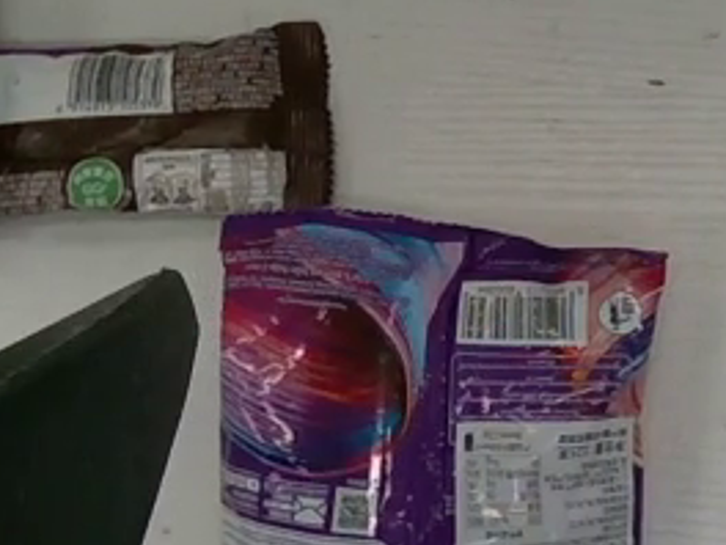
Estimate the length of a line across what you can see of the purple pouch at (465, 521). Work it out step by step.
Actual size: about 11.6 cm
Edge pixels: (223, 509), (643, 531)
Size in pixels = sqrt((643 - 223)^2 + (531 - 509)^2) = 421 px
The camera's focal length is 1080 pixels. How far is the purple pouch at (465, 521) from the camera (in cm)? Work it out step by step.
Depth = focal length * actual size / size in pixels = 1080 * 11.6 / 421 = 29.8 cm
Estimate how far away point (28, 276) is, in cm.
33.4
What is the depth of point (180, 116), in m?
0.31
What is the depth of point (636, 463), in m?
0.30
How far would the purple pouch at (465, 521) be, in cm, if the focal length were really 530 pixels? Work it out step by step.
Depth = focal length * actual size / size in pixels = 530 * 11.6 / 421 = 14.6 cm
